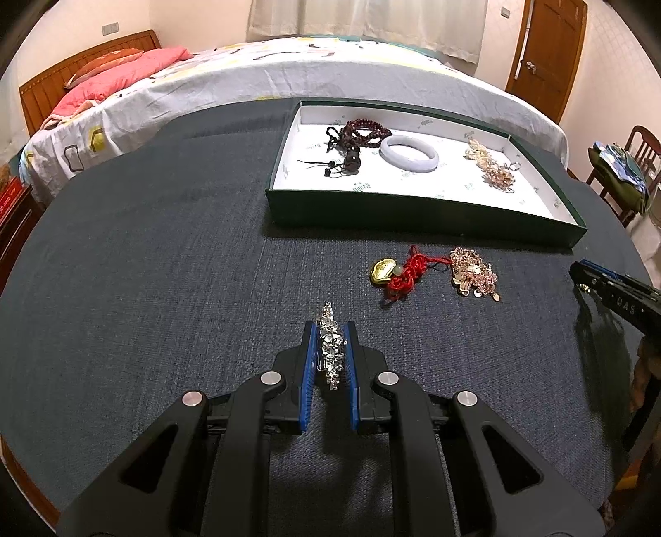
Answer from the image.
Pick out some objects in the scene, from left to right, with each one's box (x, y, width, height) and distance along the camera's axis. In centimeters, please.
1. white jade bangle: [380, 135, 59, 38]; 24.5 cm
2. rose gold chain jewelry: [450, 247, 50, 55]; 16.4 cm
3. rose gold chain jewelry: [465, 138, 50, 55]; 24.0 cm

